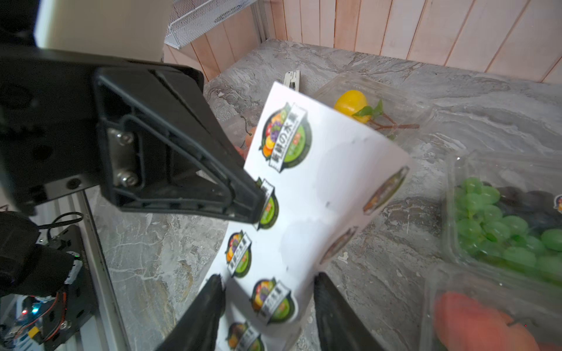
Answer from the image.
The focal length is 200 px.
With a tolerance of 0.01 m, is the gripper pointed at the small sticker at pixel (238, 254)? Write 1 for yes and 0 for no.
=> 0
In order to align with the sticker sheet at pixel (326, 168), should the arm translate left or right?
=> Right.
